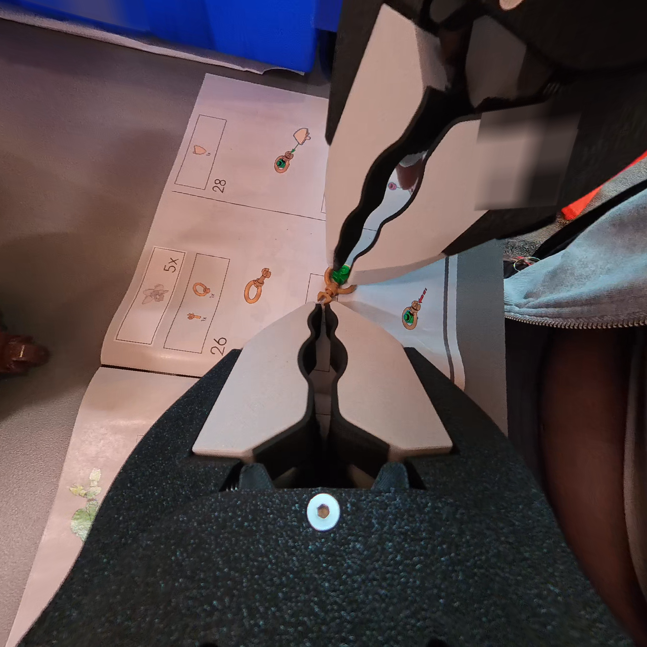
Looking at the point at (497, 313) and the point at (542, 622), the camera sits closer to the point at (542, 622).
By my estimate, the point at (473, 436) is 7 cm from the camera.
The distance from the camera to the point at (52, 71) exceeds that to the point at (412, 402) by 9 cm.
The real-world distance between the point at (473, 436) and the point at (497, 313) is approximately 12 cm.
From where the picture was taken, the point at (190, 2) is about 15 cm away.
The estimated depth of the point at (551, 295) from the camera is 17 cm.
As the crow flies, the point at (52, 71) to the point at (542, 622) is 31 cm.
